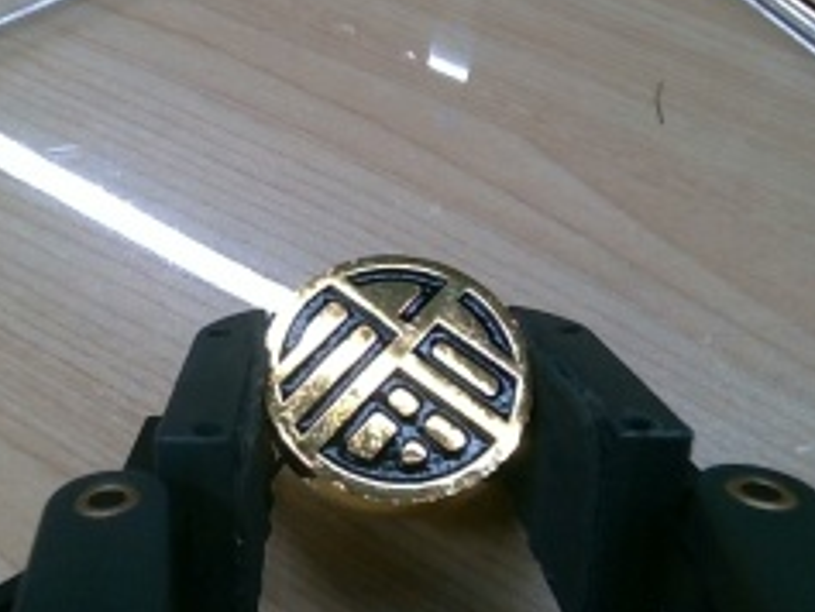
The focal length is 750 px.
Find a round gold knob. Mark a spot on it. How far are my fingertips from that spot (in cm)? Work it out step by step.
Where the fingertips would meet: at (381, 359), depth ≈ 11.2 cm
Round gold knob: at (397, 352), depth ≈ 7.8 cm
Ahead = object depth − fingertip depth = 7.8 − 11.2 = -3.4 cm
Right of the fingertips ≈ -0.1 cm
Down from the fingertips ≈ -0.3 cm
Distance = √(ahead² + right² + down²) = √((-3.4)² + (-0.1)² + (-0.3)²) = 3.4 cm
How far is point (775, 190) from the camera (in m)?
0.136
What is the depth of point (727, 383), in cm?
11.9
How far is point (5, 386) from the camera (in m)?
0.121
